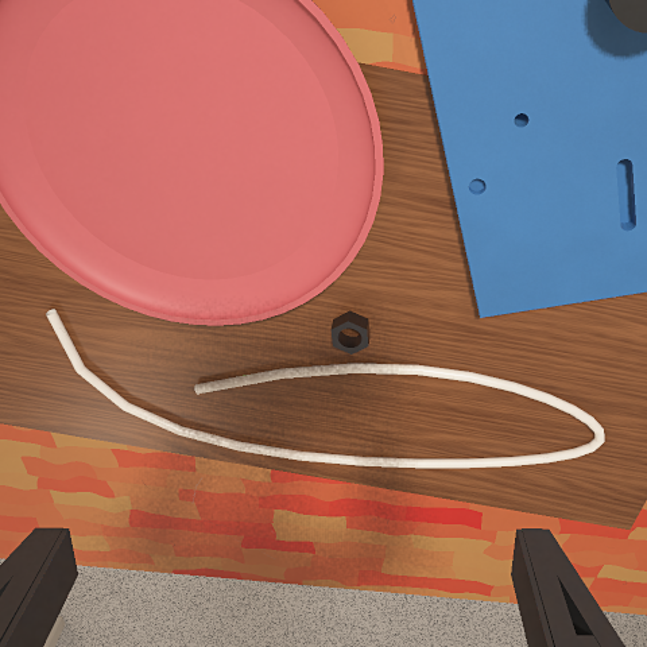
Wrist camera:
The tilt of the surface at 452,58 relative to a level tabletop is 0 deg.
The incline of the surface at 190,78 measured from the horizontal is 0 deg.
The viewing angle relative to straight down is 37 deg.
